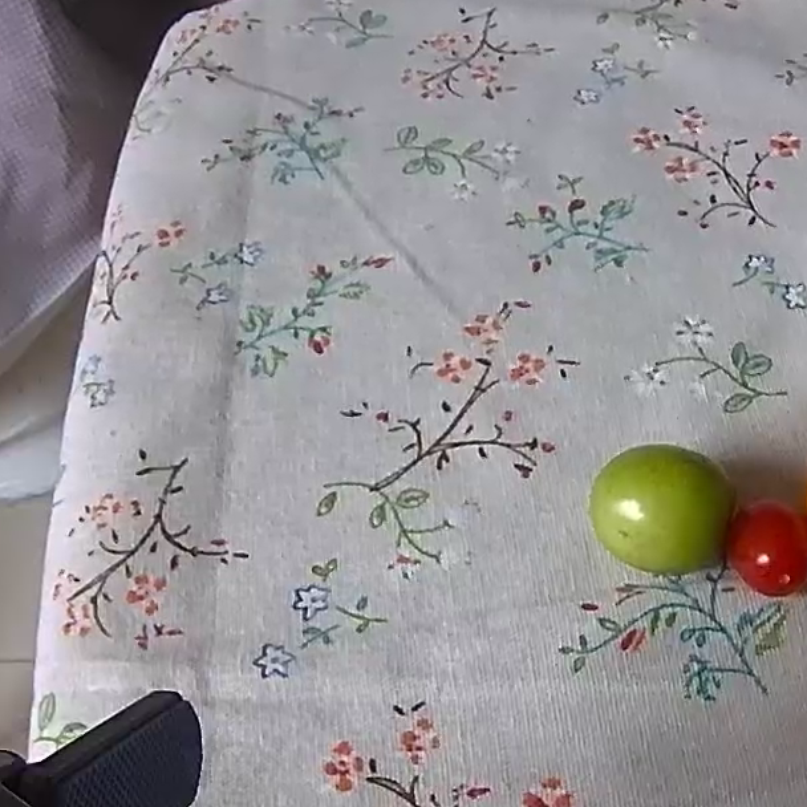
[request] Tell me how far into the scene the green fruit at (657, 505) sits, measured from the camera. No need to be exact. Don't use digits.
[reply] Twenty-one centimetres
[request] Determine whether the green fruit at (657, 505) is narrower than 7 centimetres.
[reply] Yes
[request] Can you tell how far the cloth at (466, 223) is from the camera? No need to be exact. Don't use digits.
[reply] Twenty-nine centimetres
